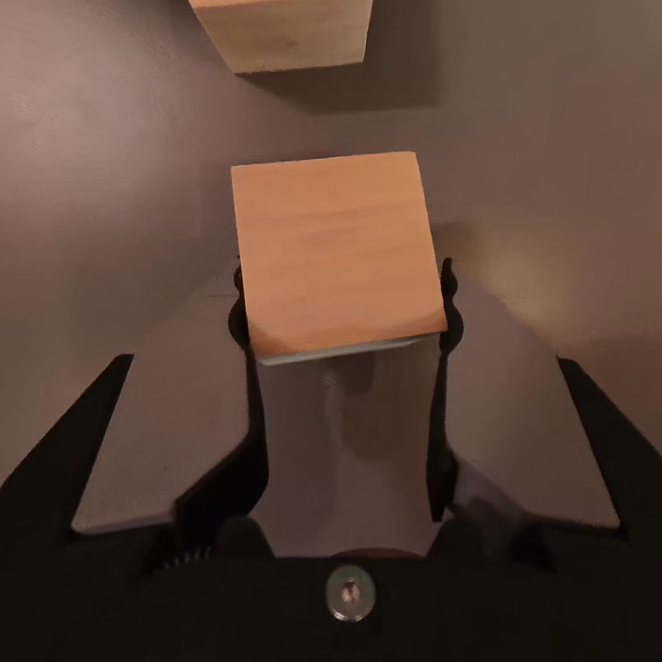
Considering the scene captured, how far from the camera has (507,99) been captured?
16.1cm

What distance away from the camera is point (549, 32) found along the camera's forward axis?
0.507 ft

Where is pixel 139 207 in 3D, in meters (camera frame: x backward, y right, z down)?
(-0.171, -0.077, -0.051)

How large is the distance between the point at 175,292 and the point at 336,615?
0.152 meters

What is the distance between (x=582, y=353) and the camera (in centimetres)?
18.6

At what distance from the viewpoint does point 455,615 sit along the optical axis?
0.164ft

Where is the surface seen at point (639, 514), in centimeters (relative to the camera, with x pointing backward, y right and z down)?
(-6.2, 4.5, 2.6)

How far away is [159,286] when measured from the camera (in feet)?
0.588

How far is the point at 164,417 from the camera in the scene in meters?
0.079

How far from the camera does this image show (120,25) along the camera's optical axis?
0.509 ft

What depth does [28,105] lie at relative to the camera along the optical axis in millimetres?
162

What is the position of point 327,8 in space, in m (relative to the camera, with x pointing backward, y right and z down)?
(-0.116, -0.001, -0.094)

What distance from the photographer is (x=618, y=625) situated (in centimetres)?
4.9
